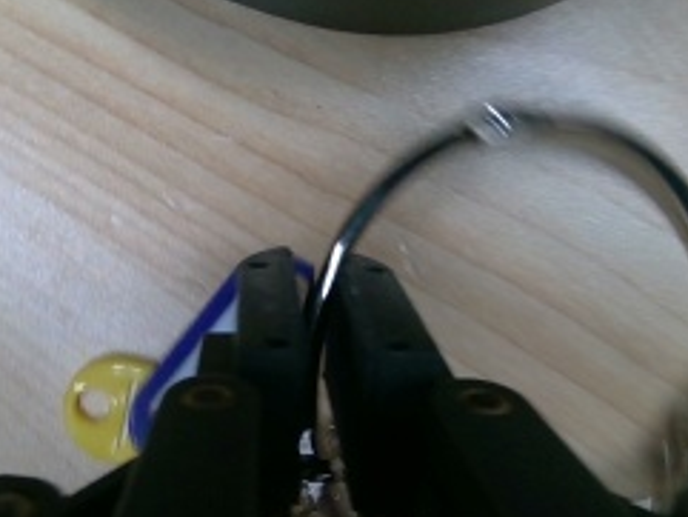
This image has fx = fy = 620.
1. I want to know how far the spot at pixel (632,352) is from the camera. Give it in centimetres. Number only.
12.8
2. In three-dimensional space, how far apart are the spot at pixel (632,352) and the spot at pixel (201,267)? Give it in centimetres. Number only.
8.5
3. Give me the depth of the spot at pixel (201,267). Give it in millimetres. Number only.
115
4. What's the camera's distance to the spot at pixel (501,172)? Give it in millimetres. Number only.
120
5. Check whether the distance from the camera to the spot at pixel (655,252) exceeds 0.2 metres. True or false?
False.
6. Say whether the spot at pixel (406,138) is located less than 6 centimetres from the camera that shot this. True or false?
False.
